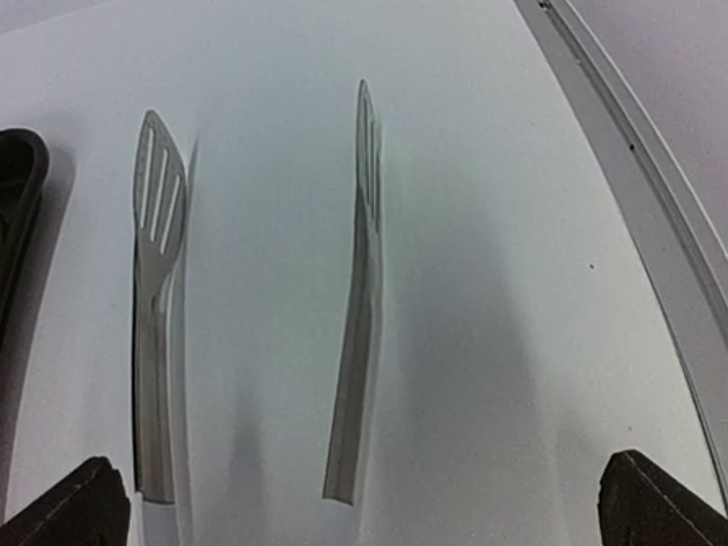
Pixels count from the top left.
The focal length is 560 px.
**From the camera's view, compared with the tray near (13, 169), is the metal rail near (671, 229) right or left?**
right

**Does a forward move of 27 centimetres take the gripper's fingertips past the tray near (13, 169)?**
Yes.

